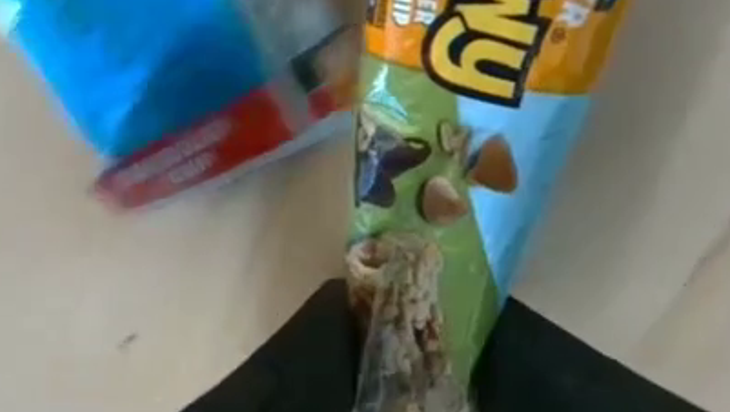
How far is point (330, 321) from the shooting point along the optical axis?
0.086m

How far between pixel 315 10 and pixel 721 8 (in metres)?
0.080

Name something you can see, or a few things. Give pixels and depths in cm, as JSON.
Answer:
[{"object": "tan bar", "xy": [466, 152], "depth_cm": 7.6}, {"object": "blue bar", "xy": [121, 33], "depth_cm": 9.3}]

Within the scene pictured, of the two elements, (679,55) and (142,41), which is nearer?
(142,41)

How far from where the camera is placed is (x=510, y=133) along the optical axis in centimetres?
7.5

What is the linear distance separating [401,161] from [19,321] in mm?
109

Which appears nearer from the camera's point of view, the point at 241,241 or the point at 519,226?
the point at 519,226

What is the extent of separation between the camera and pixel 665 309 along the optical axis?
0.494 feet

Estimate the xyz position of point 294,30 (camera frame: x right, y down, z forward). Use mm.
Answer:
(-12, -30, 101)

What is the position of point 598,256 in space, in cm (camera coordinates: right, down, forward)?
(5.6, 1.2, 14.0)

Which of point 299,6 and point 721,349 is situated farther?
point 721,349

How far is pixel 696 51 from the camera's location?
119 mm

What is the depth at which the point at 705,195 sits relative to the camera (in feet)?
0.446

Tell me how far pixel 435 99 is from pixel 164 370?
10.9 centimetres

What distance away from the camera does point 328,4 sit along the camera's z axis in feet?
0.339

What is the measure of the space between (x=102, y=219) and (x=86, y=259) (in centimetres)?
1.2

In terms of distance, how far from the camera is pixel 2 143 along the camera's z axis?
11.6 cm

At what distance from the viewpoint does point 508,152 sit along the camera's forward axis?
7.6 cm
